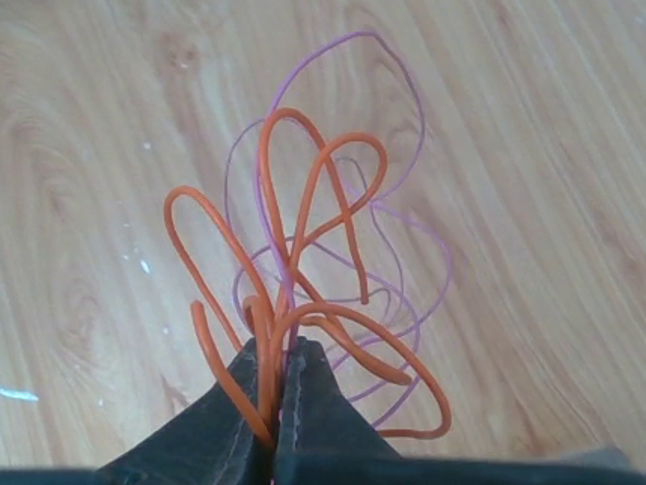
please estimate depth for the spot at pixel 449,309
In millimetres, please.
326 millimeters
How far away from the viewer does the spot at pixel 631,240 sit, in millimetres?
317 millimeters
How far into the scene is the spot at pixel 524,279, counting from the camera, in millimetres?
322 millimeters
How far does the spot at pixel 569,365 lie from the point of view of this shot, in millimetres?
310 millimeters
